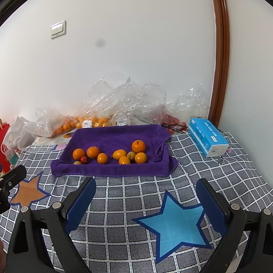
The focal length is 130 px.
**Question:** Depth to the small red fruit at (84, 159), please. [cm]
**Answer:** 36.6 cm

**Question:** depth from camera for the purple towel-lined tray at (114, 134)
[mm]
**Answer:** 497 mm

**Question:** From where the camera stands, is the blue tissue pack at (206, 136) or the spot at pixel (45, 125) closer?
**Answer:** the blue tissue pack at (206, 136)

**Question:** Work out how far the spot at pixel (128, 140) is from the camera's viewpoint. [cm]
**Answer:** 46.6 cm

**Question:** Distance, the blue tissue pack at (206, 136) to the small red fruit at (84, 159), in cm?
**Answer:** 38.6 cm

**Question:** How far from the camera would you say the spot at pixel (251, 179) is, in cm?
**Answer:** 26.5 cm

